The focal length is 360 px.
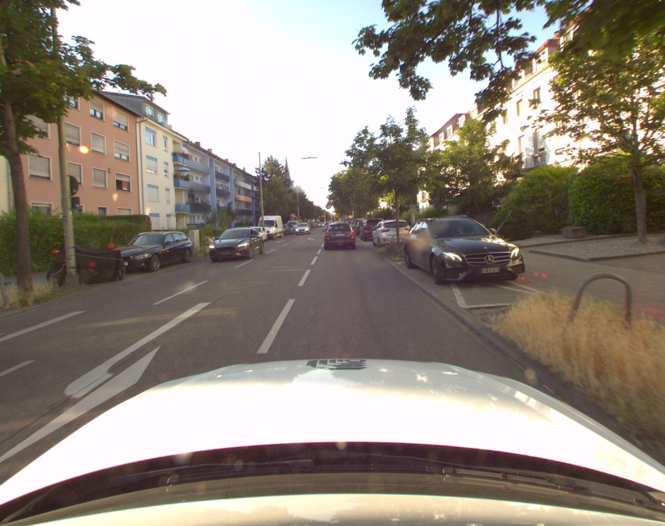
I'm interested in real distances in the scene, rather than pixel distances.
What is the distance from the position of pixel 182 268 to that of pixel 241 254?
2.64 metres

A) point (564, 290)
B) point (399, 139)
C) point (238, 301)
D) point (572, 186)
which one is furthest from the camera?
point (572, 186)

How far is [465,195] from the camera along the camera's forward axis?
2404 cm

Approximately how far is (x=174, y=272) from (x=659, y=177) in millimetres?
19253

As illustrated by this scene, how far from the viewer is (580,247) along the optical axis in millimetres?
12073

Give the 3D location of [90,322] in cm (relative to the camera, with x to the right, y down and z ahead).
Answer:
(-427, 100, 652)

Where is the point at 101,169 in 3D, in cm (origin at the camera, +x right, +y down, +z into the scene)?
(-1863, -742, 2845)

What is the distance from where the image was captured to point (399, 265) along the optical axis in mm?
11692

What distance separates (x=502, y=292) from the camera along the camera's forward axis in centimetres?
694

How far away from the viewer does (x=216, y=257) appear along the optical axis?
1674 centimetres

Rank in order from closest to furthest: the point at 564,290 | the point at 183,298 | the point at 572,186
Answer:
the point at 564,290 < the point at 183,298 < the point at 572,186

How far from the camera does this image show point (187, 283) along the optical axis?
33.8ft

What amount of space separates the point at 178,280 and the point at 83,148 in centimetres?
2250

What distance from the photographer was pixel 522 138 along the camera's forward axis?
2700cm

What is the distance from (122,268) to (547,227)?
18111 millimetres

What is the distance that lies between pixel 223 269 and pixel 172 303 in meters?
5.46

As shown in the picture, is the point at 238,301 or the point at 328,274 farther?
the point at 328,274

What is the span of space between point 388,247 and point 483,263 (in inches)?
311

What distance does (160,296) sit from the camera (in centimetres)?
850

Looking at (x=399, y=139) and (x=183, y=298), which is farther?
(x=399, y=139)

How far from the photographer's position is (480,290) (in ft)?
23.7

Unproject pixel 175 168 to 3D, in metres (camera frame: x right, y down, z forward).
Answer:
(-19.41, -11.55, 43.55)
